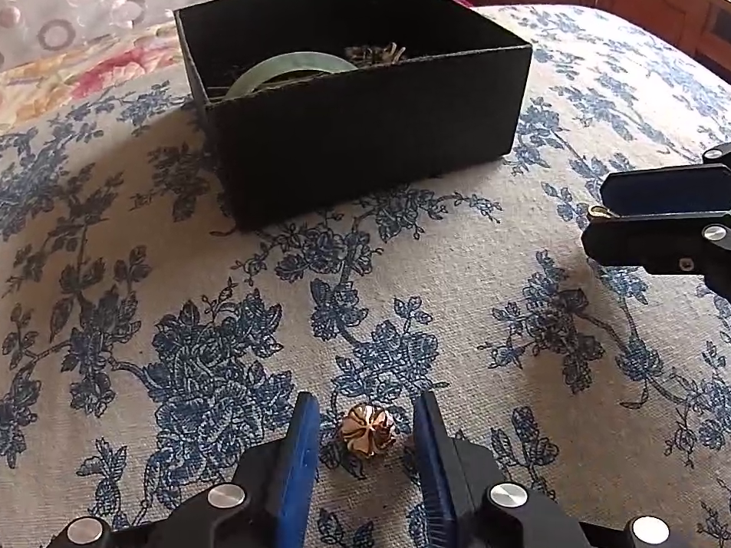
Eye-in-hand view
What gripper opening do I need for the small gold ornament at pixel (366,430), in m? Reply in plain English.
The small gold ornament at pixel (366,430) measures 0.015 m across.
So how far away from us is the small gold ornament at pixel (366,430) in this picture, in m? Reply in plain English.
In camera coordinates, the small gold ornament at pixel (366,430) has a depth of 0.122 m.
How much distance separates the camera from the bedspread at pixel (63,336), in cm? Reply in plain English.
From the viewpoint of this photo, the bedspread at pixel (63,336) is 14.8 cm away.
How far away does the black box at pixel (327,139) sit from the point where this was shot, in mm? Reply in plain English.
The depth of the black box at pixel (327,139) is 159 mm.
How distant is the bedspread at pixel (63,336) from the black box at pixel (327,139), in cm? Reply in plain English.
The Euclidean distance from the black box at pixel (327,139) to the bedspread at pixel (63,336) measures 12.1 cm.
